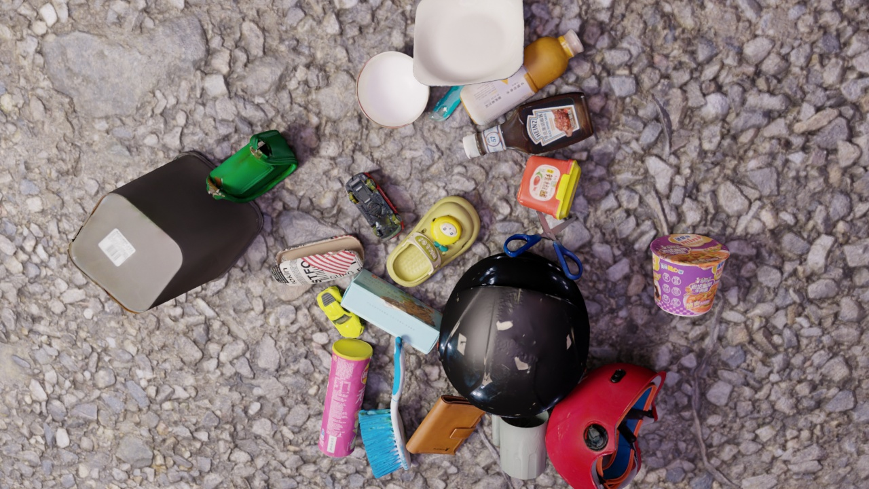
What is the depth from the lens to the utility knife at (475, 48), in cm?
95.7
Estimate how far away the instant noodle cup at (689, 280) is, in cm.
95.4
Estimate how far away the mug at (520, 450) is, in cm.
107.8
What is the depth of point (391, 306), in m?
1.04
